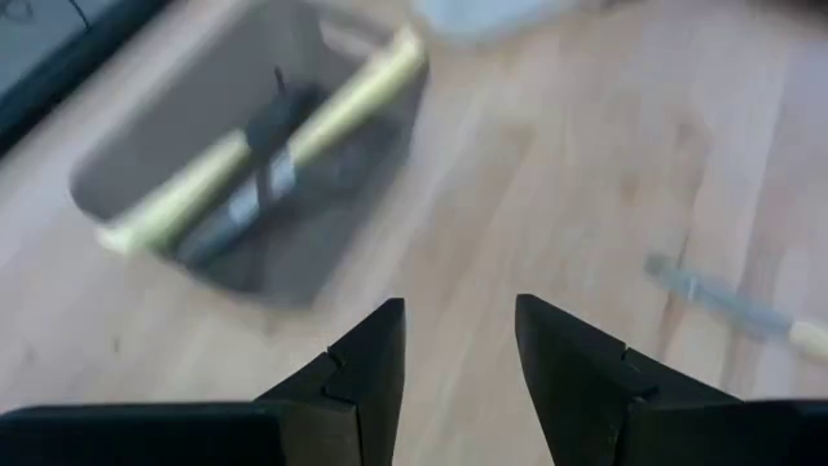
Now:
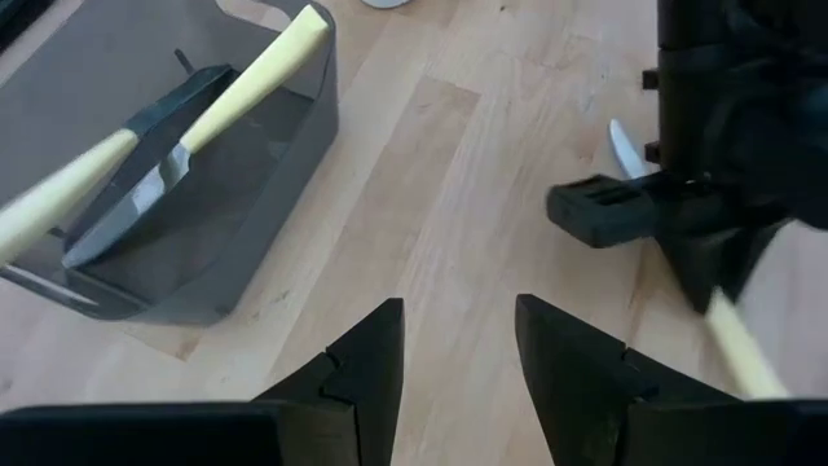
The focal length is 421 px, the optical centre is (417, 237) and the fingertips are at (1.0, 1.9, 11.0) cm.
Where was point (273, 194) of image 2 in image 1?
[361, 208]
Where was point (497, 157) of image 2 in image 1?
[551, 191]
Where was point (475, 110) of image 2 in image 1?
[531, 147]
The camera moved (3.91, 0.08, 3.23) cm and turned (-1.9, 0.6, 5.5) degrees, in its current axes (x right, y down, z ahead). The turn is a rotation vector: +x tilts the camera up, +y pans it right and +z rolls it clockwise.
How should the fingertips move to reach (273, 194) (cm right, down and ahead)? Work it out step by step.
In image 1: (361, 208)
Lens distortion: small
With the camera's turn undone = (361, 208) rotated by (1.9, -0.6, -5.5) degrees = (353, 200)
Disparity in x = 353 - 273 = 80 px
Pixels from centre = 353 - 417 = -64 px
Depth = (focal length · move right - pixels from centre · move ahead) / disparity = (421 · 3.91 - (-64) · 3.23) / 80 = (1646.11 - (-206.72)) / 80 = 1852.83 / 80 = 23.2 cm
Right of the camera = (x - centre x) · depth / focal length = (273 - 417) · 23.2 / 421 = -7.9 cm
Down from the camera = (y - centre y) · depth / focal length = (194 - 237) · 23.2 / 421 = -2.4 cm
From the fingertips = (right, down, depth) - fingertips = (-7.9, -2.4, 23.2) - (1.0, 1.9, 11.0) = (-8.9, -4.3, 12.2) cm
Is that point where the fingertips would close? no
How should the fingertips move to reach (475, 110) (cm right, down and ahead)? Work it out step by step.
In image 1: (531, 147)
Lens distortion: small
With the camera's turn undone = (531, 147) rotated by (1.9, -0.6, -5.5) degrees = (517, 122)
Disparity in x = 517 - 475 = 42 px
Pixels from centre = 517 - 417 = 100 px
Depth = (focal length · move right - pixels from centre · move ahead) / disparity = (421 · 3.91 - 100 · 3.23) / 42 = (1646.11 - 323) / 42 = 1323.11 / 42 = 31.5 cm
Right of the camera = (x - centre x) · depth / focal length = (475 - 417) · 31.5 / 421 = 4.3 cm
Down from the camera = (y - centre y) · depth / focal length = (110 - 237) · 31.5 / 421 = -9.5 cm
From the fingertips = (right, down, depth) - fingertips = (4.3, -9.5, 31.5) - (1.0, 1.9, 11.0) = (3.3, -11.4, 20.5) cm
Is that point where the fingertips would close? no
